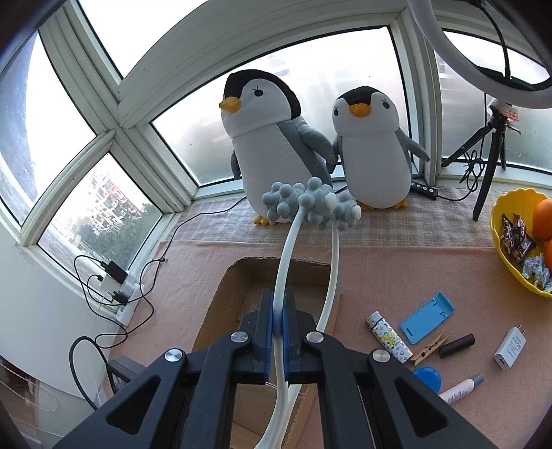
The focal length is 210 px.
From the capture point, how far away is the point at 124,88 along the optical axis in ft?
1.053

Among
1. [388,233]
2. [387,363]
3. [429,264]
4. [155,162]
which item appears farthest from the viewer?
[155,162]

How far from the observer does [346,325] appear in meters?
0.263

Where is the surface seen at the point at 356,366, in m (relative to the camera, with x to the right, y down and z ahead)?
(0.029, 0.046, 0.065)

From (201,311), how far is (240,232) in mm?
194

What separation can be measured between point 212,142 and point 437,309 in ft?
1.960

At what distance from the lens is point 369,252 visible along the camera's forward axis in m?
0.315

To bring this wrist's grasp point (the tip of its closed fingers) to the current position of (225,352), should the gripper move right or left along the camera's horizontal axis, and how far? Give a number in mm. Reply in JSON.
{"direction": "left", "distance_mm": 20}

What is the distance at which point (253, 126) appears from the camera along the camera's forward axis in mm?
301

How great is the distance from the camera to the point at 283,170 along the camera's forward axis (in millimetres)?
346

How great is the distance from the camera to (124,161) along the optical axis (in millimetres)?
498

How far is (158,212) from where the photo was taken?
65.2 centimetres

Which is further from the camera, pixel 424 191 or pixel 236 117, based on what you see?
pixel 424 191

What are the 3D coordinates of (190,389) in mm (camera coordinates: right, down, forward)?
(-32, 55, 60)

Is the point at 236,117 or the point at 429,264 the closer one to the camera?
the point at 429,264

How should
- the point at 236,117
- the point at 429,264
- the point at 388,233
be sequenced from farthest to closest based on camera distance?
the point at 388,233, the point at 236,117, the point at 429,264

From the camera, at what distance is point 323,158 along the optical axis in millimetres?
368

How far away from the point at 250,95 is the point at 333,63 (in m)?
0.163

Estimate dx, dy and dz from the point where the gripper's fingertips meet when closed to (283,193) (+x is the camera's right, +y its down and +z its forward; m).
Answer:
(0.004, -0.069, 0.017)

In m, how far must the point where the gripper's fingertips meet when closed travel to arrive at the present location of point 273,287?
0.215

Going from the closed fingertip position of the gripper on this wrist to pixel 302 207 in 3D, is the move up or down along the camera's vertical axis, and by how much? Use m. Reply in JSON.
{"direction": "up", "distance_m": 0.058}

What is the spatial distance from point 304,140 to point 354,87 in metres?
0.148

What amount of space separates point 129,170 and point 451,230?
0.822m

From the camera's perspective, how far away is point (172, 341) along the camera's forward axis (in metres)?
0.356

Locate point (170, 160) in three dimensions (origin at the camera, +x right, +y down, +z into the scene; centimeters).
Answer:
(-32.8, -24.5, 56.8)

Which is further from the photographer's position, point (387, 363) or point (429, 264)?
point (429, 264)

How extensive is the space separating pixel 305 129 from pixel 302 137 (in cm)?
1.7
